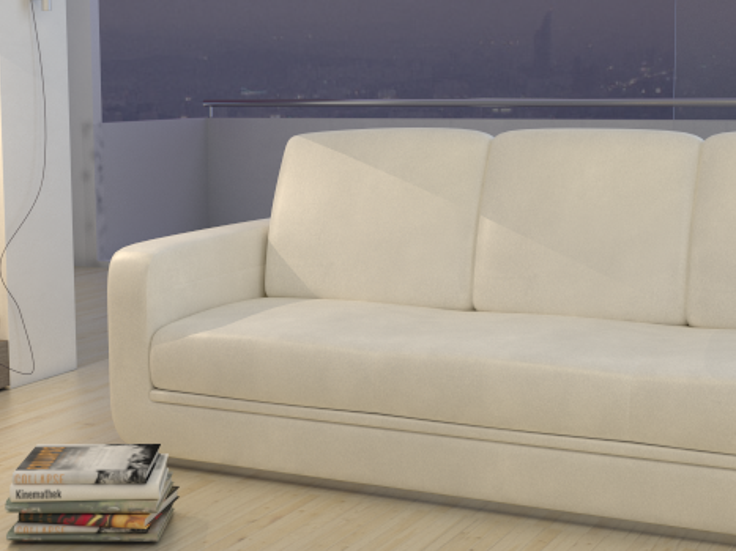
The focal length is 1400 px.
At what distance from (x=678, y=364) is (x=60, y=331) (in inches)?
95.3

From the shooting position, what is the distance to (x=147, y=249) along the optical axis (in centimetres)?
362

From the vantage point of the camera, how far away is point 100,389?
14.9 feet

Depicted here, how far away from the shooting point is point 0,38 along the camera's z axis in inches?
173

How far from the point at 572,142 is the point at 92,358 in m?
2.14

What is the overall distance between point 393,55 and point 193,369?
7990mm

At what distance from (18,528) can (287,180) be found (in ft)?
4.70

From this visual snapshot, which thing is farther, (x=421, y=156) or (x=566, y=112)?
(x=566, y=112)

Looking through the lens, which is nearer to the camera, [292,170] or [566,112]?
[292,170]

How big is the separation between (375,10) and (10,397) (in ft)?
23.9

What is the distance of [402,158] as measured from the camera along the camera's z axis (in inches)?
154

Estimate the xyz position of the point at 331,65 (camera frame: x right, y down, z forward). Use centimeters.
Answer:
(-29, -168, 1111)

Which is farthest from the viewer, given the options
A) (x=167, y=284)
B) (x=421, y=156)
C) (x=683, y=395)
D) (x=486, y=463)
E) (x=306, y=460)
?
(x=421, y=156)

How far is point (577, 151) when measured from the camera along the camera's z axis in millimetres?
3709

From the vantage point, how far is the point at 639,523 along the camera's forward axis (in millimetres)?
3102

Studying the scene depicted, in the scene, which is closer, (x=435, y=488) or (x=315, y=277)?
(x=435, y=488)

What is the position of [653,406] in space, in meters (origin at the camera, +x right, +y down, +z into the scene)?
(0.61, 0.28, 3.02)

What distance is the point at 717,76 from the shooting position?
599cm

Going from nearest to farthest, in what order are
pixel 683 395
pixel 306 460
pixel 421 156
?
1. pixel 683 395
2. pixel 306 460
3. pixel 421 156

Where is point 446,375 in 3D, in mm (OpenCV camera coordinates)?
(180, 229, 3217)

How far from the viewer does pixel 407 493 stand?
3344 millimetres

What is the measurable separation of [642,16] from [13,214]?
27.0 feet

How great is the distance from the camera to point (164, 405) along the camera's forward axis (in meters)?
3.59
